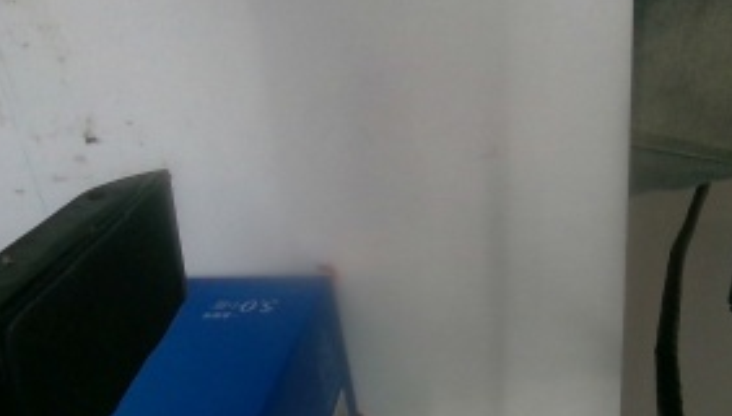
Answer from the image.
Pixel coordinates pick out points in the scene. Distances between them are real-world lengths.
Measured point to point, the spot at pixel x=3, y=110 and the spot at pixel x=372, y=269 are 20.1 cm apart.
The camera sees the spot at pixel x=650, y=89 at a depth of 32.3 cm.
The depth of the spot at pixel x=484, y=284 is 27.5 cm.
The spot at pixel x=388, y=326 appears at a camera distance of 29.7 cm.
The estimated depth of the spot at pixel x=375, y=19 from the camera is 23.4 cm.
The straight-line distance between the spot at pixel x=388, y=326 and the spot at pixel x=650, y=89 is 20.7 cm.
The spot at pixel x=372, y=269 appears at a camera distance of 28.4 cm.
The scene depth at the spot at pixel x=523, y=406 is 30.0 cm.
